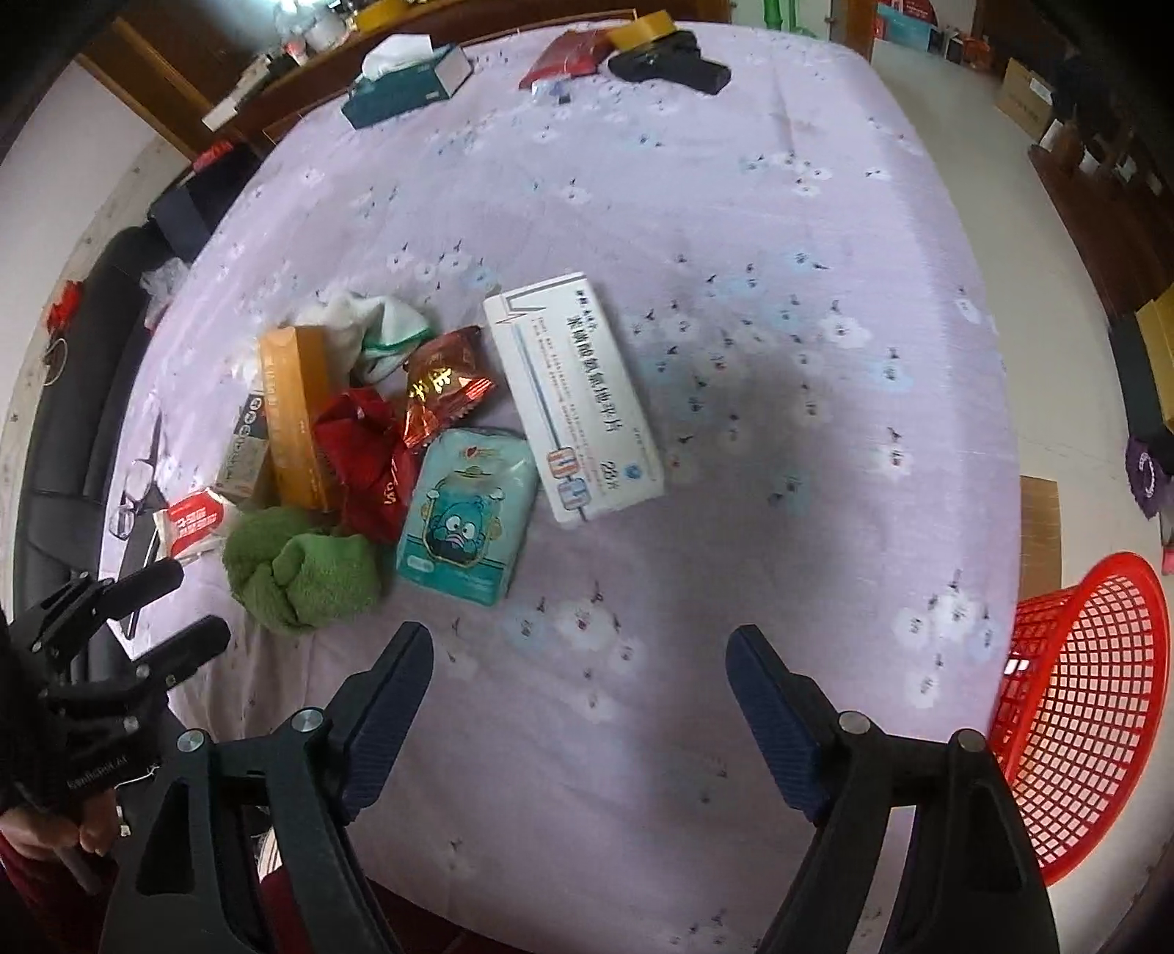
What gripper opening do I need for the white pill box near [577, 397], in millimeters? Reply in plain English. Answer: Width-wise, the white pill box near [577, 397] comes in at 52 mm.
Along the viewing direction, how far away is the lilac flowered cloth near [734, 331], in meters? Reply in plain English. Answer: Along the camera's viewing axis, the lilac flowered cloth near [734, 331] is 0.208 m out.
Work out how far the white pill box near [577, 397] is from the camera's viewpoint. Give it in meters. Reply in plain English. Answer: The white pill box near [577, 397] sits 0.191 m from the camera.
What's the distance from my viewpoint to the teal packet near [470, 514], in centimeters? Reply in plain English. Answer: The teal packet near [470, 514] has a depth from the camera of 19.9 cm.
